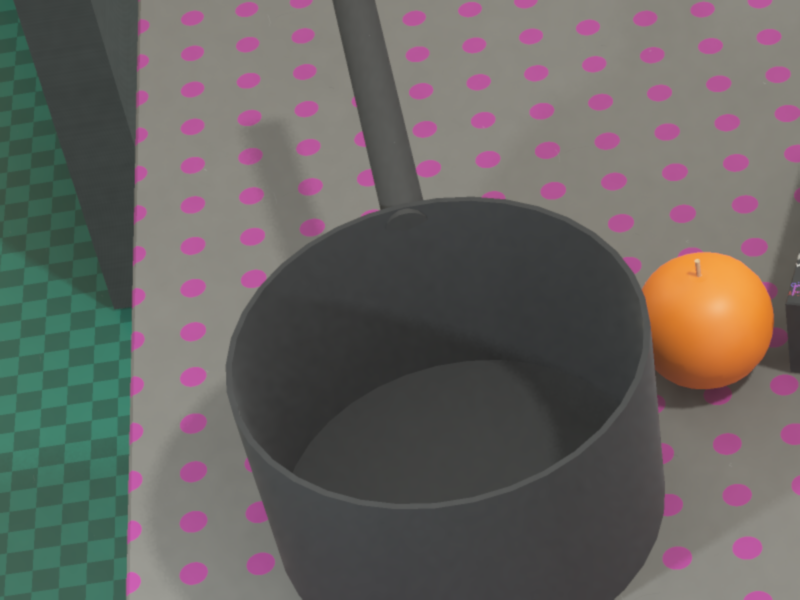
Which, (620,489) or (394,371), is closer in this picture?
(620,489)

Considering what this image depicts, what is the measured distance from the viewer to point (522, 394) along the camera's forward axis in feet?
4.53

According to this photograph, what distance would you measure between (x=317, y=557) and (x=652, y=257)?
0.961 ft

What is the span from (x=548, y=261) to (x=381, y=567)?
19.4cm

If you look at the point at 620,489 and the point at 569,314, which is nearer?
the point at 620,489

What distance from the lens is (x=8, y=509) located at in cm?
248.8

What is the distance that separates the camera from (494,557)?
3.994 ft

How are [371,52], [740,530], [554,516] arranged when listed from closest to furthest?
[554,516], [740,530], [371,52]

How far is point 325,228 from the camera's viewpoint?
1497 mm

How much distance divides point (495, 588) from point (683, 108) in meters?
0.39

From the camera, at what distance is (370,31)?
1.40m

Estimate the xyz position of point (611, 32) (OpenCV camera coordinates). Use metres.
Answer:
(0.123, -0.156, 1.577)

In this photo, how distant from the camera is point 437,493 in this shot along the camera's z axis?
134.2 centimetres

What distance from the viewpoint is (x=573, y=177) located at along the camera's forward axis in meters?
1.50

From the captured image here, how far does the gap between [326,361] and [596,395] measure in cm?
13.8

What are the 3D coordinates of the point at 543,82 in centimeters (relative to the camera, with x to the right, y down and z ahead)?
(8.3, -12.5, 155.5)

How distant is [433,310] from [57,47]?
3.648 ft

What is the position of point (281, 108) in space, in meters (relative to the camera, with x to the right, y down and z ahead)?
(-0.069, -0.112, 1.575)

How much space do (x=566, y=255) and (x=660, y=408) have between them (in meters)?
0.10

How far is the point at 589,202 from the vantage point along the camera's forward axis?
147.8 centimetres

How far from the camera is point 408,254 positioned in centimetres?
134.9

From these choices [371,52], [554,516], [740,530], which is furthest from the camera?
[371,52]
